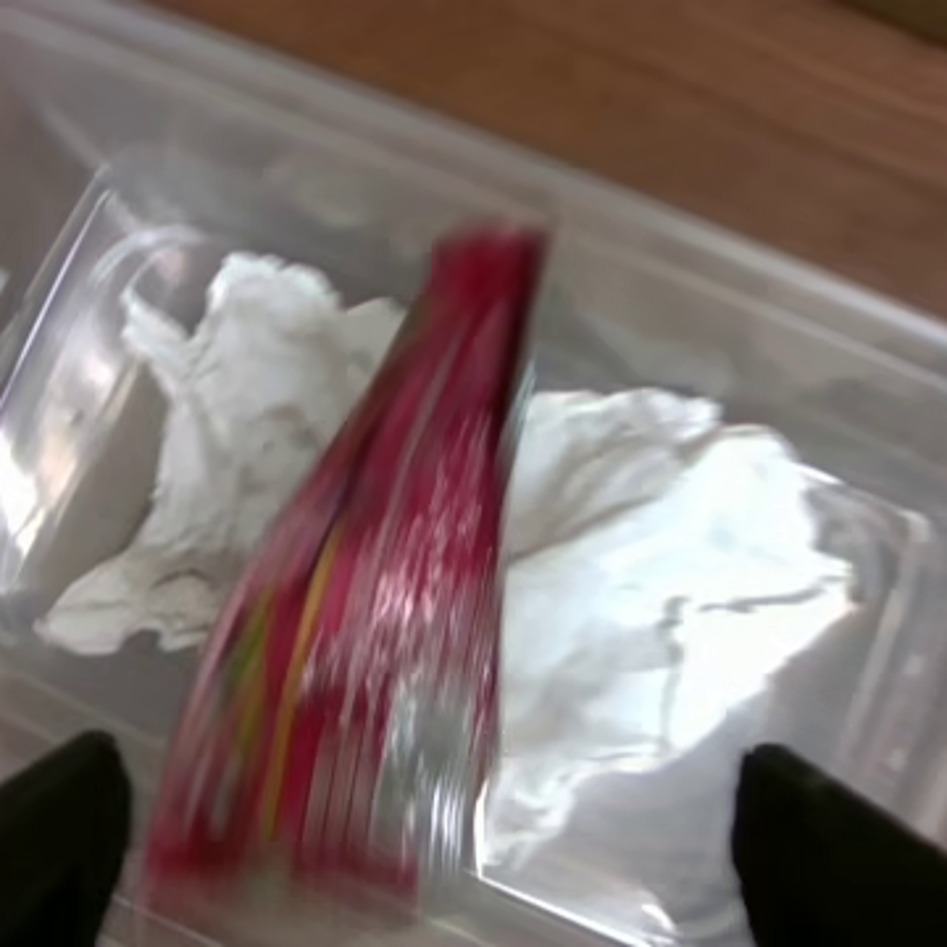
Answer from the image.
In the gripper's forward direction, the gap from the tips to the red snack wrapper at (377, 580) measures 6.9 centimetres.
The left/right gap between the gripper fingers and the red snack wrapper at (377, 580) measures 1.0 centimetres left.
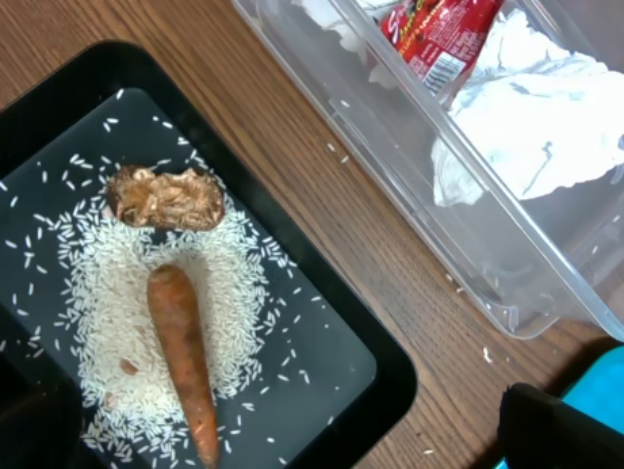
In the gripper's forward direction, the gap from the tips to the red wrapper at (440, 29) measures 24.3 centimetres.
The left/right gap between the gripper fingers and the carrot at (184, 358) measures 6.0 centimetres left.
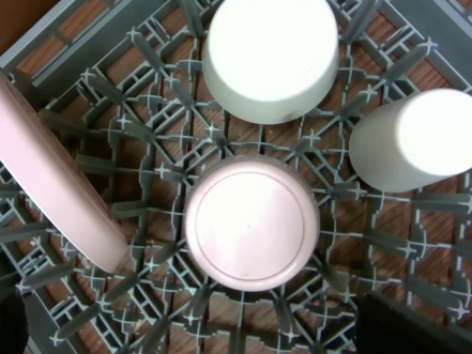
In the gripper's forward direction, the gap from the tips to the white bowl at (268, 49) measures 21.2 centimetres.
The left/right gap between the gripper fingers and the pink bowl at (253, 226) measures 4.6 centimetres right.
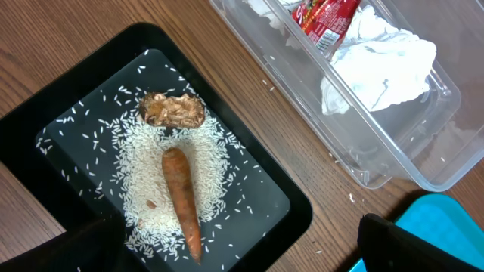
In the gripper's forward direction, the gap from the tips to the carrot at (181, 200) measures 12.2 centimetres.
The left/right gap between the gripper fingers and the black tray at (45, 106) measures 19.1 centimetres left.
